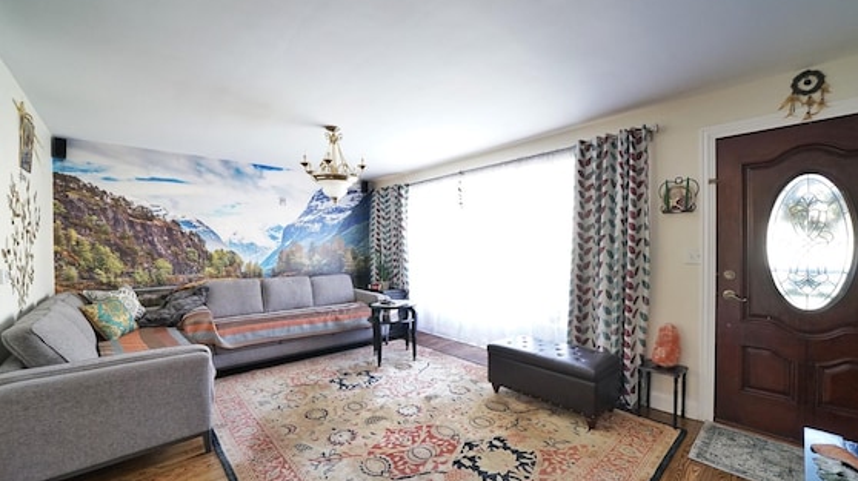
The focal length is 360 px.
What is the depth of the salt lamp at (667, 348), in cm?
267.6
